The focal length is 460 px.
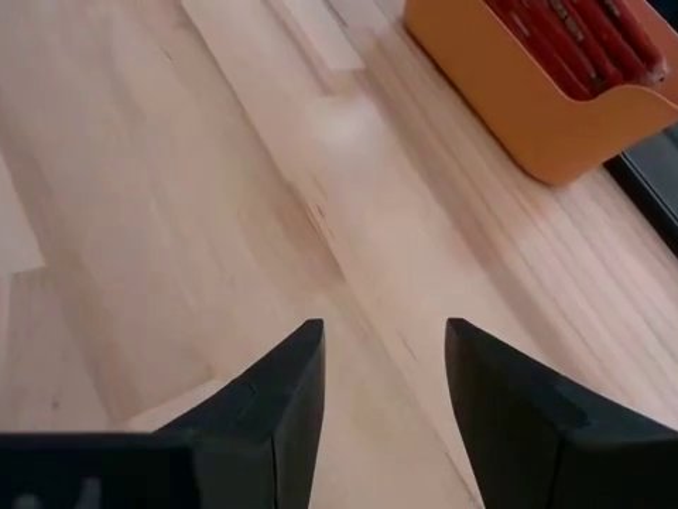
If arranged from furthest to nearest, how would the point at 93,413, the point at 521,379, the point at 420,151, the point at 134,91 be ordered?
the point at 420,151
the point at 134,91
the point at 93,413
the point at 521,379

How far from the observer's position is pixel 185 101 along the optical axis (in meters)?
0.286

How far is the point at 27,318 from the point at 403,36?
0.400 metres

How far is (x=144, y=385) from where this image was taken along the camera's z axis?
7.73 inches

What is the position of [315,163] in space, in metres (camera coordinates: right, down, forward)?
(-0.015, -0.061, 0.307)

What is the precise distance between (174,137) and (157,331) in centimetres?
11.9

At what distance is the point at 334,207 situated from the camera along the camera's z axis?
0.966 ft

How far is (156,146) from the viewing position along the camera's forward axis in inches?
10.24

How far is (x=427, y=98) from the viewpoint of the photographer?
1.343ft

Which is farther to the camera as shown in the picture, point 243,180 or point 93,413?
point 243,180

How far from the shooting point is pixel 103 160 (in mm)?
242

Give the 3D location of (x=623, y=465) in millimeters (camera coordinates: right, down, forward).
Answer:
(30, 22, 48)

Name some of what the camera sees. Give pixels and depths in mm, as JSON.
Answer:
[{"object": "tub", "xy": [536, 120], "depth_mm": 379}]

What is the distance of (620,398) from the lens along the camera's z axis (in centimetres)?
32.0

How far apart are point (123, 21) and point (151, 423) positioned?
25.3cm

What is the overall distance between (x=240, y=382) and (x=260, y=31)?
343 mm

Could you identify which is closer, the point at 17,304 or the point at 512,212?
the point at 17,304

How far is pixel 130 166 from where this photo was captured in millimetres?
247
